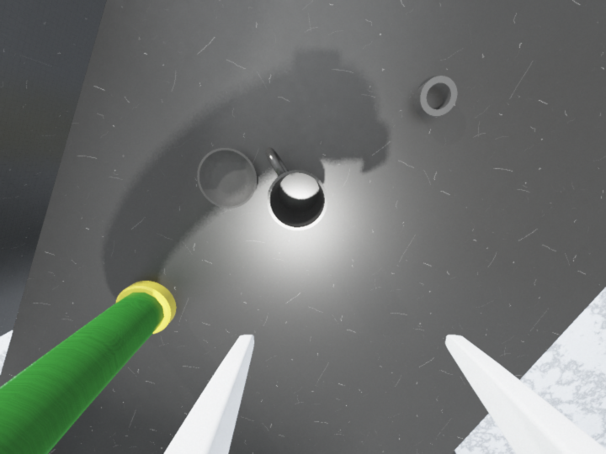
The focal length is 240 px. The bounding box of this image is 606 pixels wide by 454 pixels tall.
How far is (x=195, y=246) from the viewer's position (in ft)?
1.255

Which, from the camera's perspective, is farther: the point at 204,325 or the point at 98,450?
the point at 98,450

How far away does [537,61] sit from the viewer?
31.9cm

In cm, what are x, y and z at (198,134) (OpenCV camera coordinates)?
(-15.0, -13.3, 34.2)

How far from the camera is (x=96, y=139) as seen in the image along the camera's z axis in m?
0.344

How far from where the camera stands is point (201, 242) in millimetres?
381

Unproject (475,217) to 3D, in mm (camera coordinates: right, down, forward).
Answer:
(268, -15, 369)

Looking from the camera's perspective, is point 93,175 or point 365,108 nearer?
point 365,108

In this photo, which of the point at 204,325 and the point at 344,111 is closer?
the point at 344,111

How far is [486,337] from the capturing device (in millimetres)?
421

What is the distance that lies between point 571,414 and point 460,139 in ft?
7.557

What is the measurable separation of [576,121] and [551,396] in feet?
6.648

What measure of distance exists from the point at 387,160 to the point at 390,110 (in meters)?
0.067

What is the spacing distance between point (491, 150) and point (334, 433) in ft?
1.898

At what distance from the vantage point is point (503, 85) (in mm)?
326

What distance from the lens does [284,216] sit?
0.304m

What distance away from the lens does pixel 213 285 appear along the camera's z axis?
1.308ft

